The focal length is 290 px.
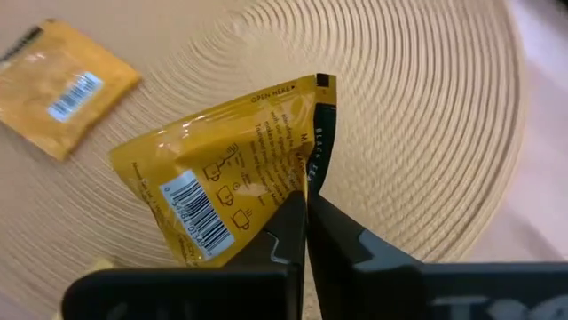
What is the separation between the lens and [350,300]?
0.061 metres

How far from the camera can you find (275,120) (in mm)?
102

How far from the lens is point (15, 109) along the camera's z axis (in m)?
0.162

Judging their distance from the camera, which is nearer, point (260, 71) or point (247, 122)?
point (247, 122)

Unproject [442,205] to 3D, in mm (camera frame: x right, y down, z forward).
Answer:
(85, 25, 152)

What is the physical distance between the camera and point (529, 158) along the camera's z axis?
0.171m

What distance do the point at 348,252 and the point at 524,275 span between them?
0.109 ft

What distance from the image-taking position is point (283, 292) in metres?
0.034

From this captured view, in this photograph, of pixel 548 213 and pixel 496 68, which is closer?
pixel 548 213

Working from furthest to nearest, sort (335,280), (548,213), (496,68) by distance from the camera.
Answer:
1. (496,68)
2. (548,213)
3. (335,280)

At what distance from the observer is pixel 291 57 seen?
0.182 meters

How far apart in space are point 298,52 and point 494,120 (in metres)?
0.128

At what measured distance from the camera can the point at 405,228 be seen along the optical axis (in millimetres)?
145

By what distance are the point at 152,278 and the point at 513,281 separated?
4.3cm

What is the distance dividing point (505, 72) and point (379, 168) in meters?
0.113

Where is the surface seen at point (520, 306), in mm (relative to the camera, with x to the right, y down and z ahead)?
(30, 18, 36)

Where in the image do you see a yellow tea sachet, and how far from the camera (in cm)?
(235, 169), 10.3 cm

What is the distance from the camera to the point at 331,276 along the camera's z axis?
0.074m
